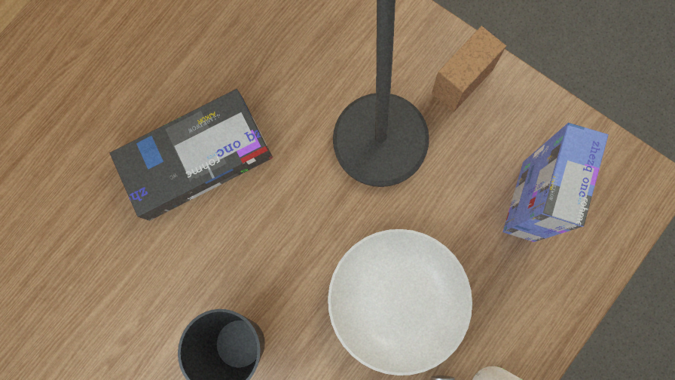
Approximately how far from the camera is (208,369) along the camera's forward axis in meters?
0.634

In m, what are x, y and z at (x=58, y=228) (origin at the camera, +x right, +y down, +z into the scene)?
(-0.356, 0.049, 0.726)

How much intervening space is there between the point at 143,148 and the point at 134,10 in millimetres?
213

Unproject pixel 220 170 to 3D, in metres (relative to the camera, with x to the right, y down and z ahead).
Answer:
(-0.141, -0.023, 0.686)

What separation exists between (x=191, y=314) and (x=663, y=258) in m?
1.309

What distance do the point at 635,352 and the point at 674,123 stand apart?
62.9 cm

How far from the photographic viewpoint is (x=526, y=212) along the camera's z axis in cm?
59.9

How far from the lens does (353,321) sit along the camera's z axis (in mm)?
673

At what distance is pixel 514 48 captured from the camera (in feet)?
5.327

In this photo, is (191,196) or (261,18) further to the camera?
(261,18)

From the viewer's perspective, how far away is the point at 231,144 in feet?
2.266

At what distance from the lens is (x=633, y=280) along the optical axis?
1491 mm

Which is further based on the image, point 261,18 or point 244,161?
point 261,18

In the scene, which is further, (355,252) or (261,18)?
(261,18)

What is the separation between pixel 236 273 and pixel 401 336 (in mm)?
215

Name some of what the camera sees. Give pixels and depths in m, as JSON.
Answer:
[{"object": "box", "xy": [557, 185], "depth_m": 0.534}, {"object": "cup", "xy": [220, 347], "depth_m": 0.683}, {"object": "bowl", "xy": [400, 301], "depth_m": 0.681}]

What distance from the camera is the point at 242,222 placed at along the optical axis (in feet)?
2.340

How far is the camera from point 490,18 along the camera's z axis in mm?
1644
